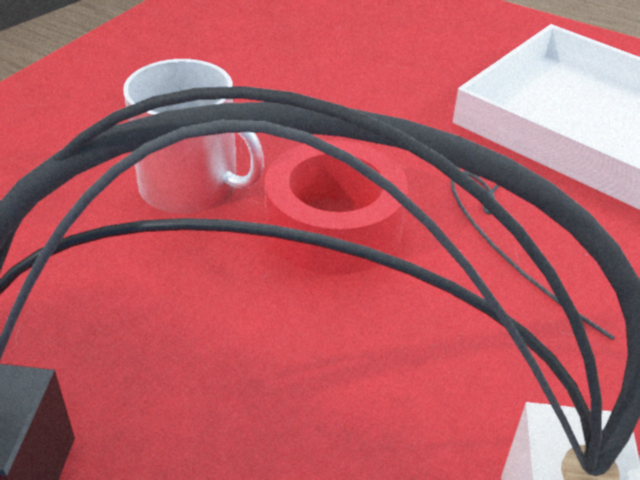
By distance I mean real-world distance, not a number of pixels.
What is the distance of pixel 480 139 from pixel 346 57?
196 millimetres

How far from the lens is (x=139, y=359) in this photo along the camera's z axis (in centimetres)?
56.7

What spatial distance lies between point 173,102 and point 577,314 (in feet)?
0.608

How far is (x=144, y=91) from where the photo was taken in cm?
68.1

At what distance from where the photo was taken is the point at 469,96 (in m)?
0.770

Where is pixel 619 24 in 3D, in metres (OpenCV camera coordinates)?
(1.109, -0.798, 3.000)

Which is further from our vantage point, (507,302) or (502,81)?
(502,81)

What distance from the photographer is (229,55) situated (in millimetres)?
884

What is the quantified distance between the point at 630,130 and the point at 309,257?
0.374 m

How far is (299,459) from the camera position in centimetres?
51.1

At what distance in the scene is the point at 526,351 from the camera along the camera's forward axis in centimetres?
35.4

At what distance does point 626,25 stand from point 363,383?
9.254ft

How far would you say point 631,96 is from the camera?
0.841 m

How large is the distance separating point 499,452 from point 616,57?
49.8 centimetres

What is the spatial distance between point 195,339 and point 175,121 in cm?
26.3

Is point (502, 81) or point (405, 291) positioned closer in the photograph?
point (405, 291)

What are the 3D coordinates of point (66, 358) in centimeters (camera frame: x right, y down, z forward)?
(-17.7, 8.3, 56.6)

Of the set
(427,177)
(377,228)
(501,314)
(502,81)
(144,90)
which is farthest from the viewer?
(502,81)

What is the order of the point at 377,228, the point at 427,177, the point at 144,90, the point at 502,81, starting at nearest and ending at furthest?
1. the point at 377,228
2. the point at 144,90
3. the point at 427,177
4. the point at 502,81

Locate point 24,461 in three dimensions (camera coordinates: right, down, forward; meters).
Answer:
(-0.160, 0.120, 0.438)

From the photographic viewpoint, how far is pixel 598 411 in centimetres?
37.1

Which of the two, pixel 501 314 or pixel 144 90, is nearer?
pixel 501 314

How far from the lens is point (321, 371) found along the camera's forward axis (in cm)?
56.4
